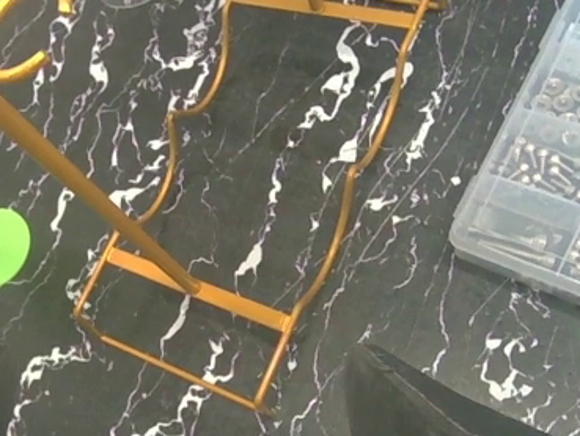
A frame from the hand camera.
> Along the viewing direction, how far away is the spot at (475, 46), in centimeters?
54.6 cm
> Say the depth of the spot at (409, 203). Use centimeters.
50.7 cm
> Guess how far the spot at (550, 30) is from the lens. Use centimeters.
49.7 cm
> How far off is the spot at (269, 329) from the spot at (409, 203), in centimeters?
13.4 cm
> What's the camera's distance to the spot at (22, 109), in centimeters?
61.6 cm
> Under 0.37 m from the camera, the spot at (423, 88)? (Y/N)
N
